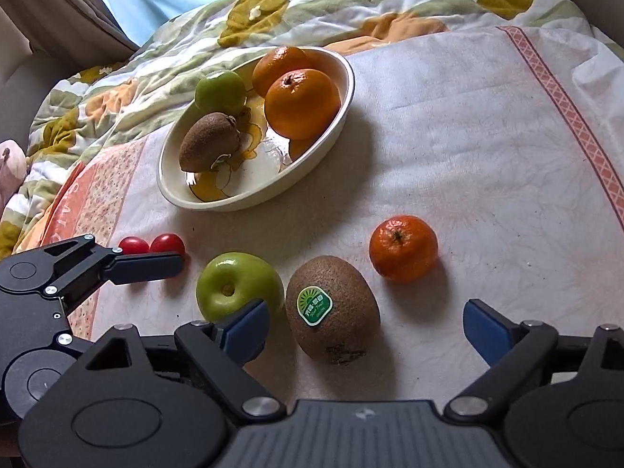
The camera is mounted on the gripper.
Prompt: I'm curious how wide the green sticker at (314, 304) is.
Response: 1.8 centimetres

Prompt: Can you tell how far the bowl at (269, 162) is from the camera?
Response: 28.7 centimetres

